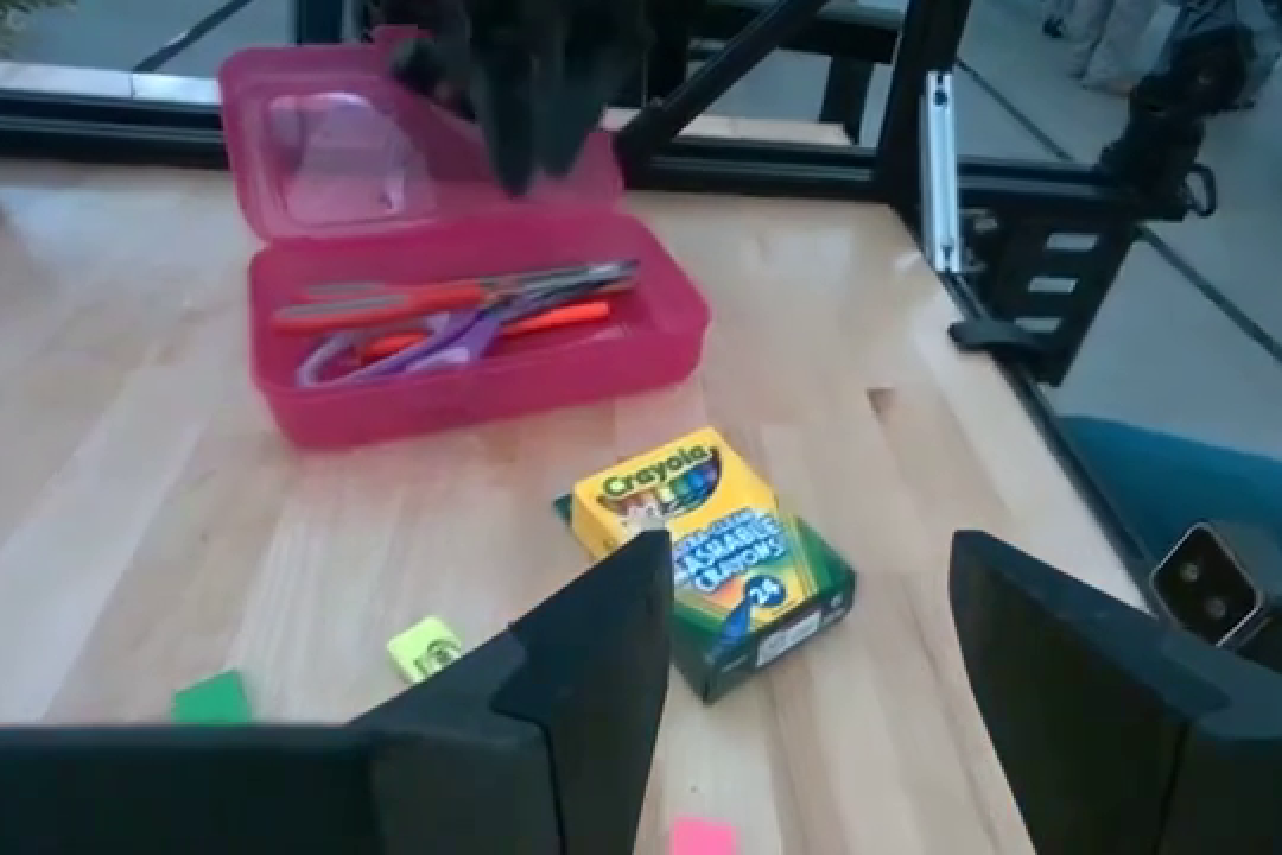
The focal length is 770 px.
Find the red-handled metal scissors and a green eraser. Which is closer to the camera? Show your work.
Red-handled metal scissors: pixel (352, 305), depth: about 38.3 cm
Green eraser: pixel (210, 701), depth: about 25.1 cm
Comparison: 25.1 < 38.3
Closer to the camera: green eraser
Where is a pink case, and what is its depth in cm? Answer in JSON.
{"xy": [373, 203], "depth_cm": 44.6}
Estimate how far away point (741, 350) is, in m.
0.451
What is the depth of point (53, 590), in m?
0.279
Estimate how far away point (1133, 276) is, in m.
2.502
